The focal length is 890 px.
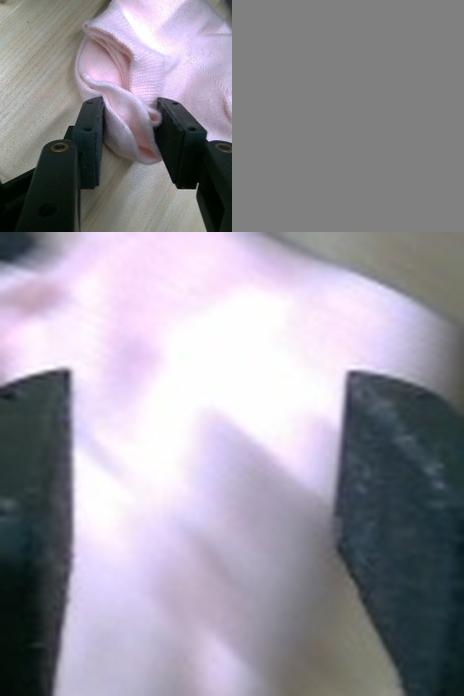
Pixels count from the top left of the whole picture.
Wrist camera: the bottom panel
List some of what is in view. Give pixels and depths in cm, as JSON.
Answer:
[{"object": "sock", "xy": [189, 392], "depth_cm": 13.6}]

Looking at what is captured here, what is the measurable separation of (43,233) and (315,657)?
0.09 metres

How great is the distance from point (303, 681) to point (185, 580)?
2.6cm

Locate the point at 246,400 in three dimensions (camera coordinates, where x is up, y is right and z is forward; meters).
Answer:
(0.009, 0.002, 0.126)

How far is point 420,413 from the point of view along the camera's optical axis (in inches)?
3.53

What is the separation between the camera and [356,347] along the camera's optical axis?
0.413ft

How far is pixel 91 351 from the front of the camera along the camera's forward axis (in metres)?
0.14

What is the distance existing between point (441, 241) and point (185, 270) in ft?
0.15

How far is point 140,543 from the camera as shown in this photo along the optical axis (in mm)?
137

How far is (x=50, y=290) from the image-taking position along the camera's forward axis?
14.9cm

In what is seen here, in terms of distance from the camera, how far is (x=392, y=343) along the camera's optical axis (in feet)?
0.42

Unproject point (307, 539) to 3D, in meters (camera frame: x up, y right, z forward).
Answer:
(-0.010, 0.010, 0.124)

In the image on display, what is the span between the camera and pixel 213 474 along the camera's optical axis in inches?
5.07

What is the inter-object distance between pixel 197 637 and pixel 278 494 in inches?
1.09

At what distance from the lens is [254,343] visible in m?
0.13
